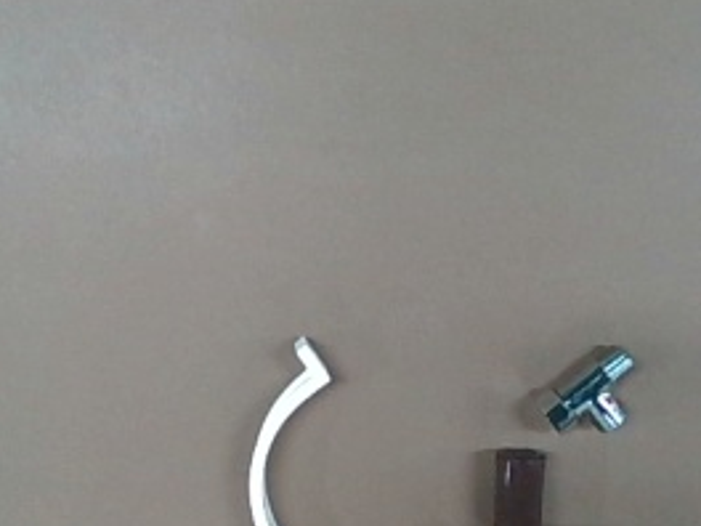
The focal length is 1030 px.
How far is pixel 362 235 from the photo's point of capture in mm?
604

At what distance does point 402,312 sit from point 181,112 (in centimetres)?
17.0

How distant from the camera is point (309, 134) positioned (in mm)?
600

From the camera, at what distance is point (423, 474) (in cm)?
61.3

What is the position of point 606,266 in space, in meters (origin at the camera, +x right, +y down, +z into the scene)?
(0.147, 0.004, 0.606)

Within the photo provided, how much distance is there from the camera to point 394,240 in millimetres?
604

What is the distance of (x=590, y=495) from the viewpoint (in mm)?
614

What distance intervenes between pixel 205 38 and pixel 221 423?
0.222 m

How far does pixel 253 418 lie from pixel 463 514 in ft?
0.459

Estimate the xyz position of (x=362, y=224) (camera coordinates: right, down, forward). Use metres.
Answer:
(0.006, -0.021, 0.604)

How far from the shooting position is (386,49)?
59.8 centimetres

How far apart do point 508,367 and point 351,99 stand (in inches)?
7.05

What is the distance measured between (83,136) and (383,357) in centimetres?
21.5

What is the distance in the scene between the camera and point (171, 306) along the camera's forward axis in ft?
1.989

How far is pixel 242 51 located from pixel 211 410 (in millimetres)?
207

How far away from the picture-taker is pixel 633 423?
61.1 centimetres

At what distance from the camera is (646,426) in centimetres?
61.1

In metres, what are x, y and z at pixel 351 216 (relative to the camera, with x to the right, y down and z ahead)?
(0.000, -0.025, 0.603)
